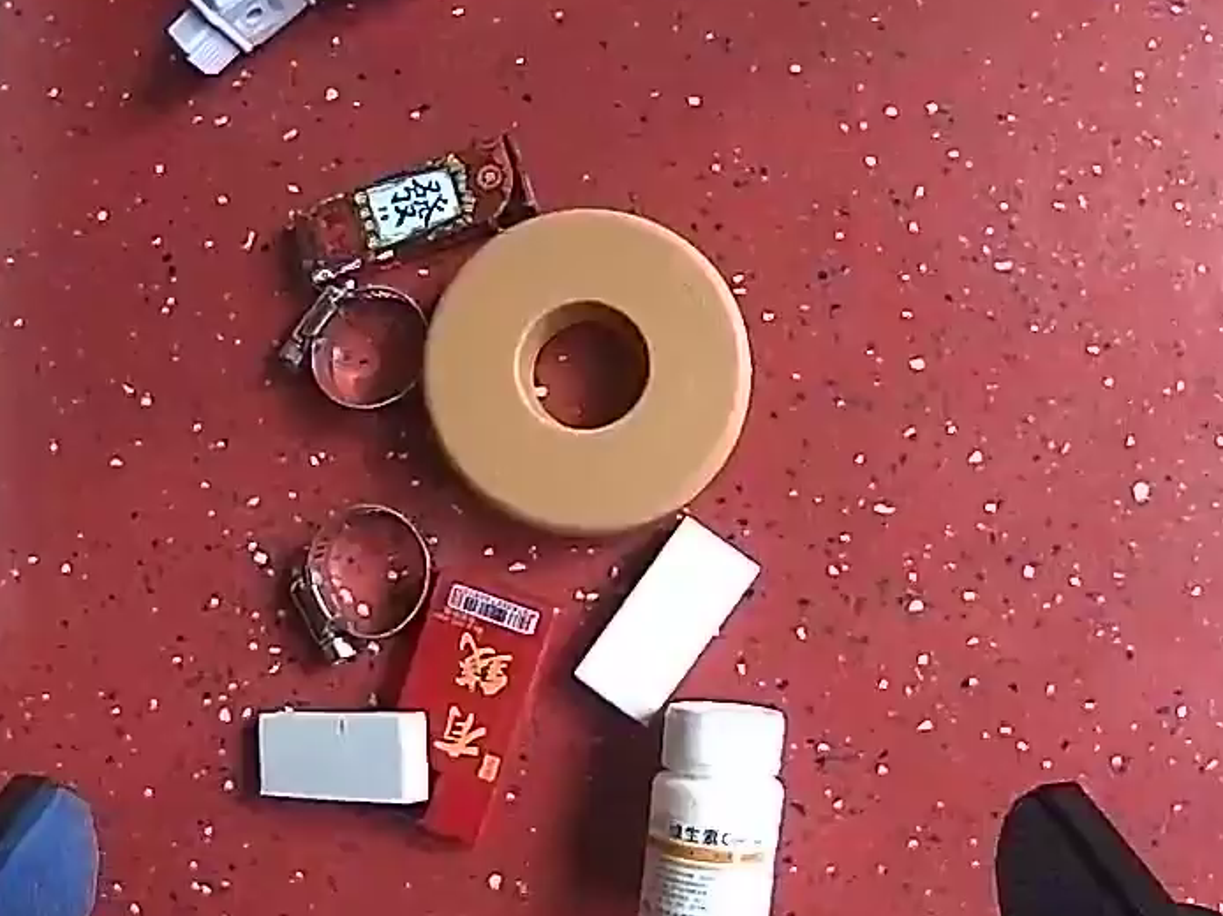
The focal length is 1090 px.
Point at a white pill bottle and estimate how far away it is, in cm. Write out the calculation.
Position in the image: (719, 791)
Edges: (648, 816), (778, 830)
Span in pixels = √((778 - 648)² + (830 - 816)²) = 131 px
Real span ≈ 3.1 cm
Distance from the camera = focal length · real span / span in pixels = 1090 · 3.1 / 131 = 25.8 cm
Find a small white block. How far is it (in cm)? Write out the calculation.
Position in the image: (700, 576)
Edges: (609, 701), (725, 541)
Span in pixels = √((725 - 609)² + (701 - 541)²) = 198 px
Real span ≈ 5.0 cm
Distance from the camera = focal length · real span / span in pixels = 1090 · 5.0 / 198 = 27.5 cm
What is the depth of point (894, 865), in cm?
26.3
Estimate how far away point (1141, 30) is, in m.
0.270
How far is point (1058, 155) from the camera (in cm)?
27.3
